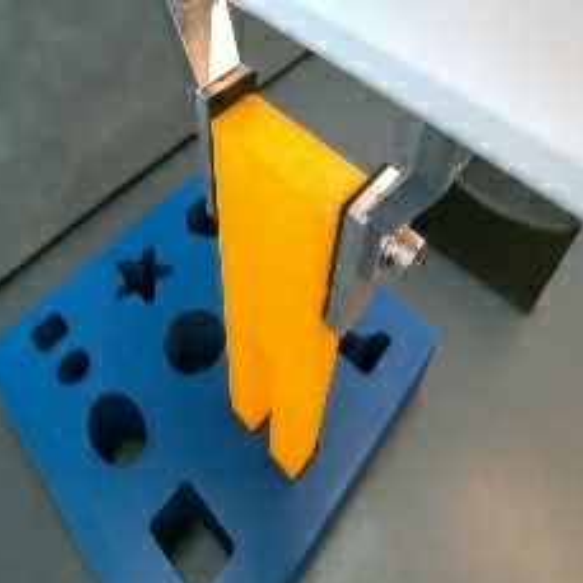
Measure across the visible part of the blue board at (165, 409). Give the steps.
Real size ~ 23.7 cm
Opposite edges: (22, 320), (335, 515)
Size in pixels = sqrt((335 - 22)**2 + (515 - 320)**2) = 369 px
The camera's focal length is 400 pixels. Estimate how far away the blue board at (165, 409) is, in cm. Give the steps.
Distance from the camera = focal length * real size / size in pixels = 400 * 23.7 / 369 = 25.7 cm
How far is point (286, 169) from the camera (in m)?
0.12
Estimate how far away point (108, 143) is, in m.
0.41
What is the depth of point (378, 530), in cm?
25.9
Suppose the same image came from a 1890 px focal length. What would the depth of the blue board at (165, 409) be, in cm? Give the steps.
Distance from the camera = focal length * real size / size in pixels = 1890 * 23.7 / 369 = 121.4 cm
